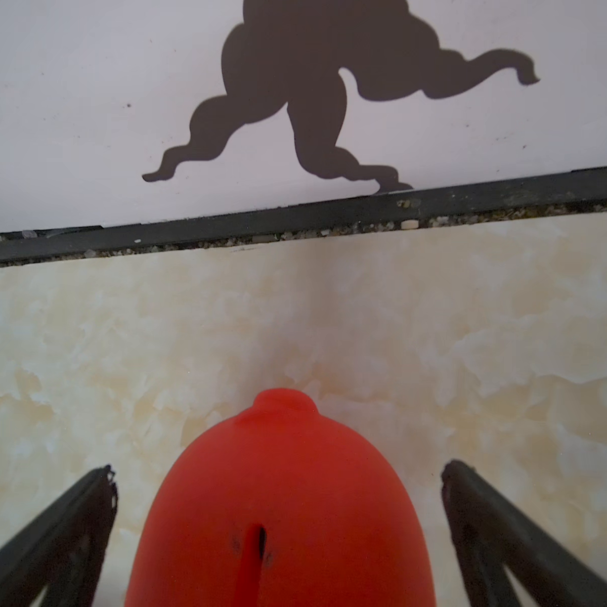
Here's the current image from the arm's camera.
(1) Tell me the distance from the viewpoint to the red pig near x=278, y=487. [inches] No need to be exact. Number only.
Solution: 4
